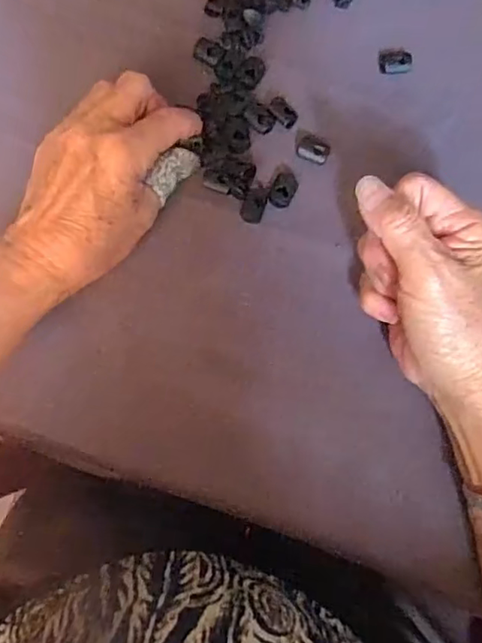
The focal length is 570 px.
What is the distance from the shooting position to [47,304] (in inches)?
11.58

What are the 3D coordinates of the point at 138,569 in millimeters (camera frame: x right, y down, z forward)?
(-62, 149, 346)

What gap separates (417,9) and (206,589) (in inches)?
16.22

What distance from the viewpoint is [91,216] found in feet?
0.95

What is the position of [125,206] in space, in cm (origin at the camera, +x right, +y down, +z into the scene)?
(-6.2, -6.2, 30.0)

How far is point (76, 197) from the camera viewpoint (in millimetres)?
290

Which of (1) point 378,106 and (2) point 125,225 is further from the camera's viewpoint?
(1) point 378,106

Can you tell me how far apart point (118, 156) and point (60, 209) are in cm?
4.1

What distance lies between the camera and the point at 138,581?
337 mm

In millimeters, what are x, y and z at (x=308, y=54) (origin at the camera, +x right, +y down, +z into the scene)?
(47, -185, 385)

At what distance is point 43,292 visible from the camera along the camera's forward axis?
0.29 metres

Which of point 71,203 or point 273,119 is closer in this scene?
point 71,203

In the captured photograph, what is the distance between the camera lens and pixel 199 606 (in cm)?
31.5

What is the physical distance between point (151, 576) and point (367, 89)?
0.35m

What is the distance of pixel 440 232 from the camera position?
29.0cm

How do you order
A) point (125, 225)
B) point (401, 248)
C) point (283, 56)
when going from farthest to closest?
point (283, 56) → point (125, 225) → point (401, 248)

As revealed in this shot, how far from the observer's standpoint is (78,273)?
0.976 feet

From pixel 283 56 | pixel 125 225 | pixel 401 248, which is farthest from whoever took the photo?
pixel 283 56

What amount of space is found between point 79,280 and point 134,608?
184 mm

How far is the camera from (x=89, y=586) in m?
0.34

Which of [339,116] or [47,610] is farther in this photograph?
[339,116]

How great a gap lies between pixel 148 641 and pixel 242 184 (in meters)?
0.26

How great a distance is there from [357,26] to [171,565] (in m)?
0.38
